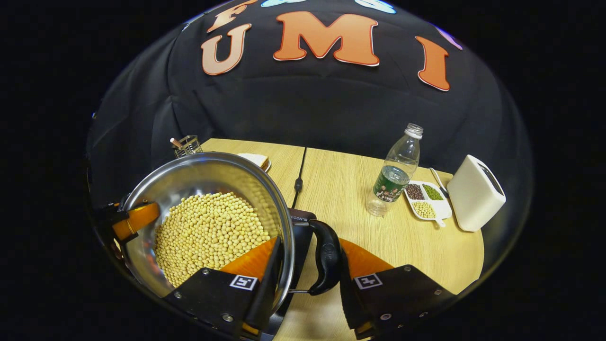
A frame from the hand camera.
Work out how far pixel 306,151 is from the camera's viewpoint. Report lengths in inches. About 20.3 in.
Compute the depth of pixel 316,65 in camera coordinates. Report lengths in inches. About 14.4 in.
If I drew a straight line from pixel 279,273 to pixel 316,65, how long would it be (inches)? About 21.9 in.
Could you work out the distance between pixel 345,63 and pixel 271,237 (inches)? About 21.4 in.
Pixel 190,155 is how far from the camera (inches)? About 7.5 in.
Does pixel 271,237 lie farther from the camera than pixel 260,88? No.
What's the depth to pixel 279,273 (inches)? About 3.9 in.
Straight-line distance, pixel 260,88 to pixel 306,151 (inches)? About 12.3 in.
